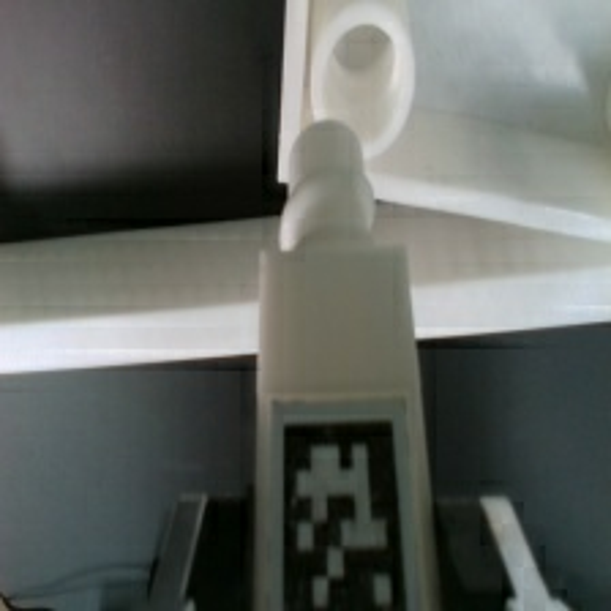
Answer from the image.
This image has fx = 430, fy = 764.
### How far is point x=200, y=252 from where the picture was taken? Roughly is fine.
Approximately 8 inches.

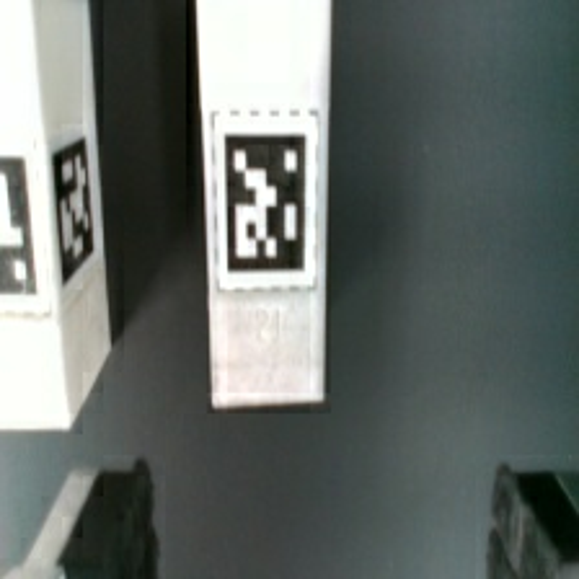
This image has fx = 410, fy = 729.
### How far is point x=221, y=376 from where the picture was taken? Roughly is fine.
Approximately 4 inches.

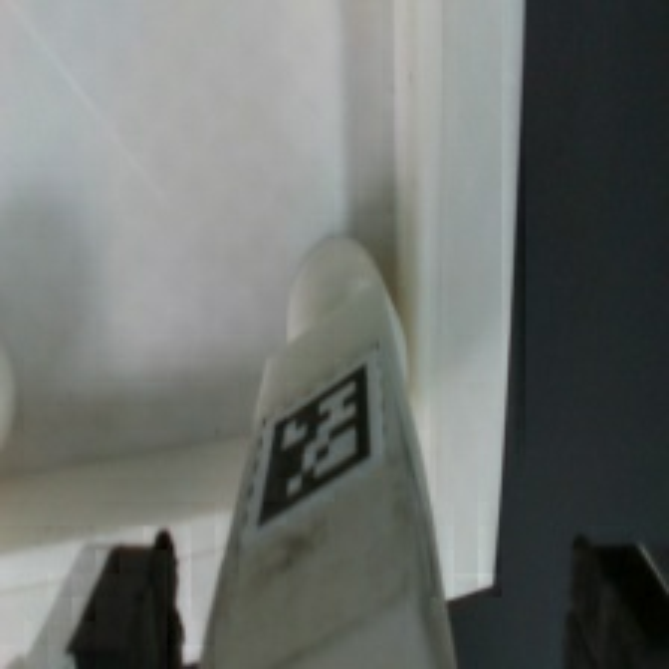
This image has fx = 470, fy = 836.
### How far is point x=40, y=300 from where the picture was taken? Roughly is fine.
Approximately 6 inches.

